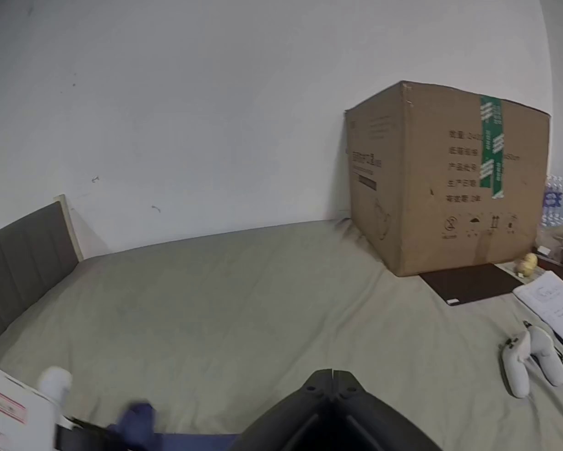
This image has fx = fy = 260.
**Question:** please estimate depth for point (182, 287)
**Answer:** Estimated at 729mm.

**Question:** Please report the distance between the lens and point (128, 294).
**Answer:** About 731mm from the camera.

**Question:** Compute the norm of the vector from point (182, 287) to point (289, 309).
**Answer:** The distance is about 359mm.

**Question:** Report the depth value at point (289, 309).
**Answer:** That's 554mm.

